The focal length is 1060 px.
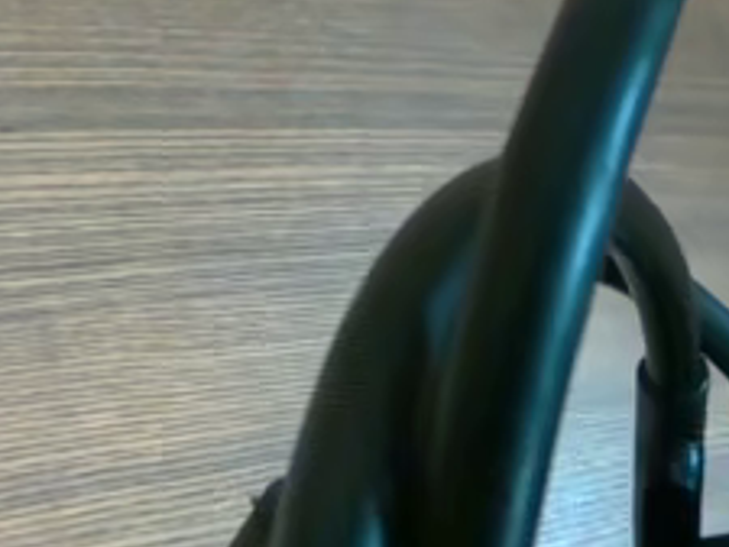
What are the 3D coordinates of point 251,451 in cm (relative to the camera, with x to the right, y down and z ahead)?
(-3.2, 5.0, 30.6)

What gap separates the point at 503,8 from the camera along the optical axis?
1.249ft

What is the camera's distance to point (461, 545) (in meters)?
0.067

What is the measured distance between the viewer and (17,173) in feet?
0.954

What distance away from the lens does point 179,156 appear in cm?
31.3

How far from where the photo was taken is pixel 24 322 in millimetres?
285

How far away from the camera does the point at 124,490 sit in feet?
0.948

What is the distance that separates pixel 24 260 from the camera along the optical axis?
288 mm

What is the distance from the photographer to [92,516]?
28.4 cm

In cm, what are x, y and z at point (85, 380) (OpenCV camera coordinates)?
(-7.5, 2.8, 28.9)

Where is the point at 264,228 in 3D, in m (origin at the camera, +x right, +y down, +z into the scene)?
(-0.031, -0.014, 0.321)

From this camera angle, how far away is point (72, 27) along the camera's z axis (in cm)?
30.5
